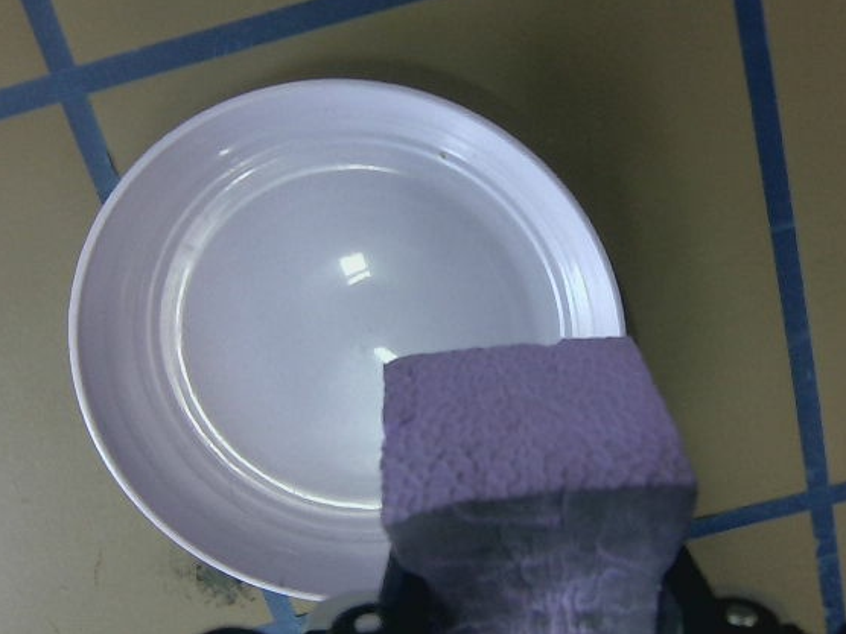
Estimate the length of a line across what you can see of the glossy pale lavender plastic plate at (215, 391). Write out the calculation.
Physical size ≈ 19.2 cm
Opposite edges: (130, 502), (496, 128)
Apparent size = √((496 - 130)² + (502 - 128)²) = 523 px
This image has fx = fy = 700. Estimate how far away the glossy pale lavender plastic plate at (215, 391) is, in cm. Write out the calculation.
Depth = focal length · physical size / apparent size = 700 · 19.2 / 523 = 25.7 cm
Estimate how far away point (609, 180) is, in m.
0.264
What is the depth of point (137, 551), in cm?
29.9
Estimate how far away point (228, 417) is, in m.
0.279
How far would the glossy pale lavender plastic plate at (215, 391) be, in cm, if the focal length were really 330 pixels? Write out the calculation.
Depth = focal length · physical size / apparent size = 330 · 19.2 / 523 = 12.1 cm
